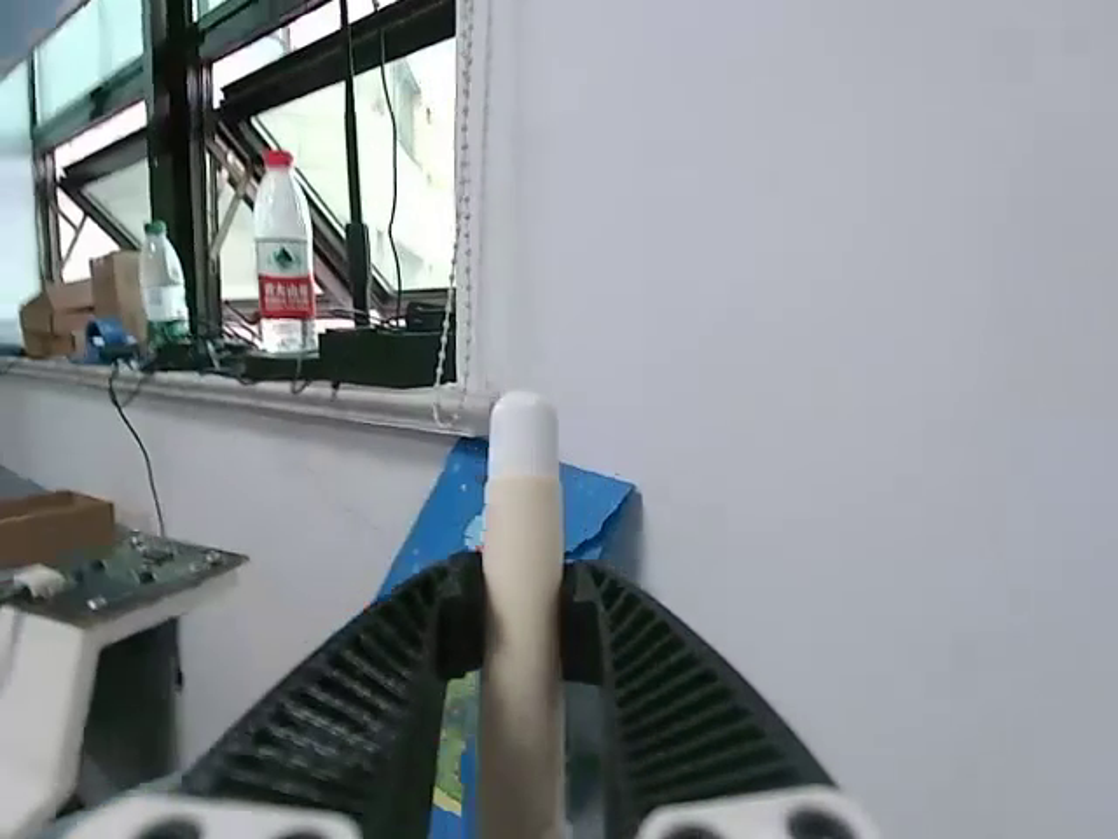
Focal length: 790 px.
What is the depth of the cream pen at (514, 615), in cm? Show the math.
True size ≈ 1.2 cm
Opposite edges: (486, 615), (558, 615)
Apparent size = 558 − 486 = 72 px
Depth = focal length × true size ÷ apparent size = 790 × 1.2 ÷ 72 = 13.2 cm
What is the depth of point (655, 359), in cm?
52.6
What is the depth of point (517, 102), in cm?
59.9
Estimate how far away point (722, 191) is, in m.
0.49
